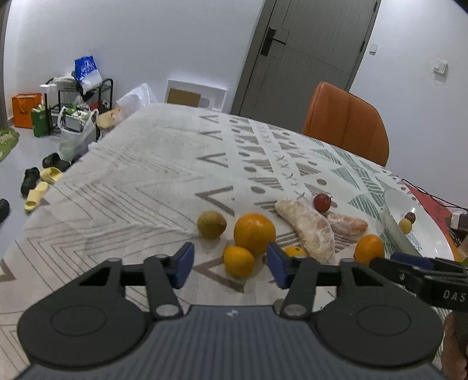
[request] is the yellow-green fruit at column 212, row 223 farther from the camera than the white plate at column 395, row 206 or closer? one word please
[reply] closer
[request] Which direction, right or left, gets the red fruit at column 322, row 202 over to the yellow-green fruit at column 212, row 223?
[reply] left
[request] Which direction, right or left, gets the white plate at column 395, row 206 over to the small orange fruit at column 254, row 230?
[reply] left
[request] Tell me whether the red fruit at column 322, row 202 has to head closer to the camera or farther from the camera to reach the small orange fruit at column 254, row 230.
[reply] closer
[request] Is the 5.7 centimetres opening of the gripper too small for the yellow-green fruit at column 212, row 223? Reply YES or NO.
[reply] NO
